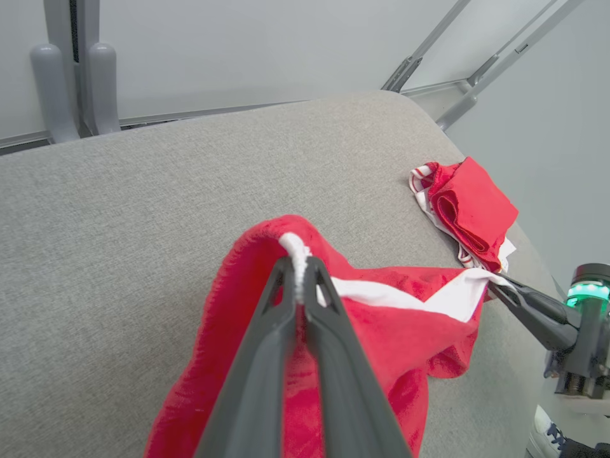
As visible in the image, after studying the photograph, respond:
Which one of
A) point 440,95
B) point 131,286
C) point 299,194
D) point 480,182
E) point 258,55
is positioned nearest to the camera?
point 131,286

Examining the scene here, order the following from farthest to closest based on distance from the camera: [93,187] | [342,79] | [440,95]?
[440,95] > [342,79] > [93,187]

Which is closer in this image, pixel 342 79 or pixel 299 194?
pixel 299 194

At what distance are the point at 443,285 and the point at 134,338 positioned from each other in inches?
9.10

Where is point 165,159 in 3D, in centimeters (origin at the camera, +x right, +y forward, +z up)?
(-12.1, 27.3, 6.0)

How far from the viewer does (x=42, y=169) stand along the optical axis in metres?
0.224

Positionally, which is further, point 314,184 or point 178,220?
point 314,184

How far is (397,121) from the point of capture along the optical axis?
0.508 metres

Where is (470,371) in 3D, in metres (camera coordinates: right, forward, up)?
(0.170, 0.310, -0.147)

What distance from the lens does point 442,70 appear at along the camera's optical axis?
1.321 meters

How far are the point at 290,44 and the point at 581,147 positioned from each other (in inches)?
35.85

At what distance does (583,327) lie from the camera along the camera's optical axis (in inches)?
9.89

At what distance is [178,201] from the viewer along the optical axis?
25.3 centimetres

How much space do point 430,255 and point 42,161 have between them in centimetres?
37.4

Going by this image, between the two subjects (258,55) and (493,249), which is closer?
(493,249)

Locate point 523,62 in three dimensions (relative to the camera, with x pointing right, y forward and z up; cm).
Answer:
(70.1, 99.4, 53.6)

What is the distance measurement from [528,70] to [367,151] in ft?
3.088

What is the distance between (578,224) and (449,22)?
0.769 m

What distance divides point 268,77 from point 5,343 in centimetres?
75.6

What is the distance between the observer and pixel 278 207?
0.965 feet

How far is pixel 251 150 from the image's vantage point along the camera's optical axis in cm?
32.4

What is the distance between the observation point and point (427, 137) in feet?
1.727

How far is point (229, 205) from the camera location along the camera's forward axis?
10.69 inches
